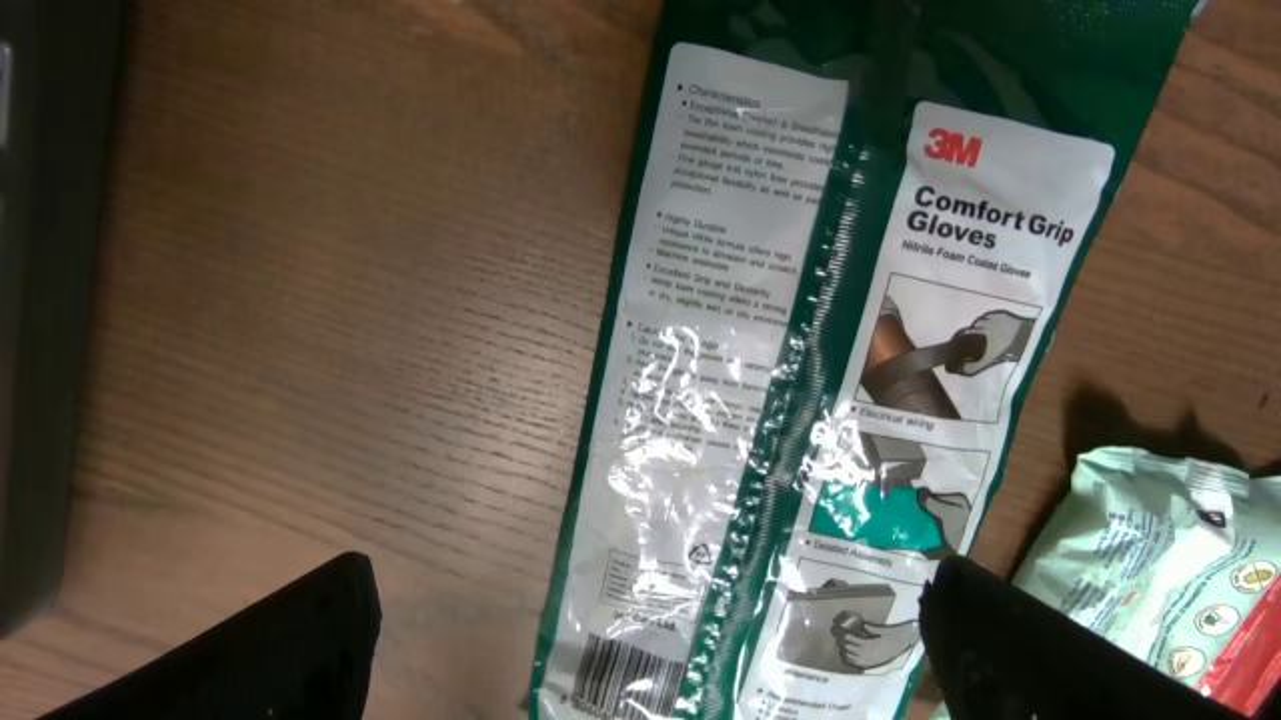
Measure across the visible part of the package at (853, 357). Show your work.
Real size ≈ 13.1 cm
Opposite edges: (605, 309), (1025, 391)
Size in pixels = sqrt((1025 - 605)^2 + (391 - 309)^2) = 428 px
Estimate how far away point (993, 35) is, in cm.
17.5
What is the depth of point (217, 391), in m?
0.224
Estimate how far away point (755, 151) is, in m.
0.180
